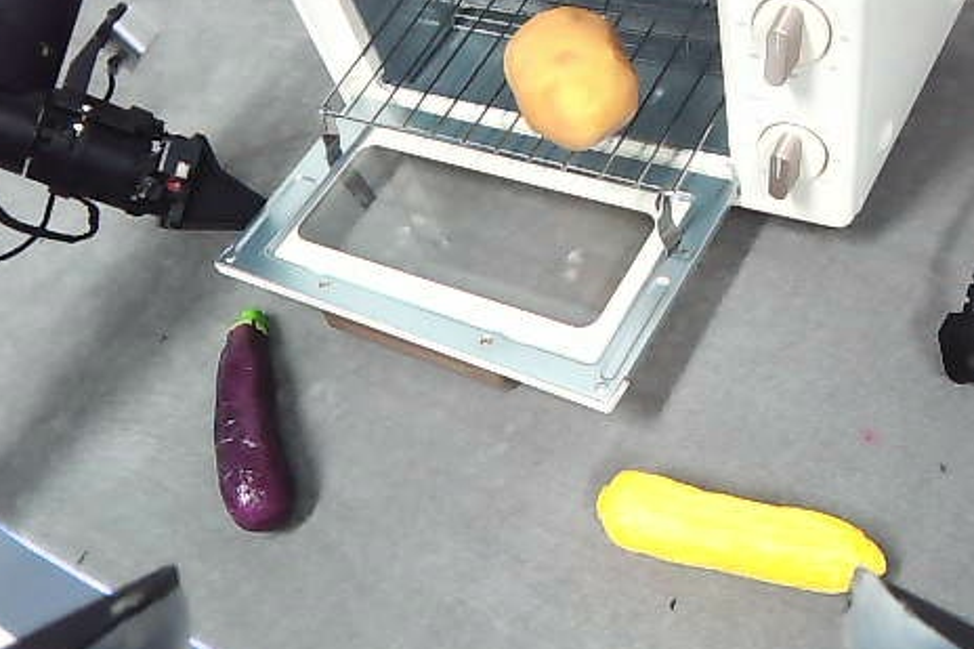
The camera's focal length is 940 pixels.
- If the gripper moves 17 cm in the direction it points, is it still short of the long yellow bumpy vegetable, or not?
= yep
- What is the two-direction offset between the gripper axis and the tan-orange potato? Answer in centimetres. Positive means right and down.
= (2.7, -5.5)
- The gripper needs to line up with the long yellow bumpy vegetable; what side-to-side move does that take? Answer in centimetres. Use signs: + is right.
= 12.3
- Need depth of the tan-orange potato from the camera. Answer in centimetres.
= 47.9
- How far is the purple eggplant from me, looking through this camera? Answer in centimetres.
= 52.2
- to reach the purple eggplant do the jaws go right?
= nope
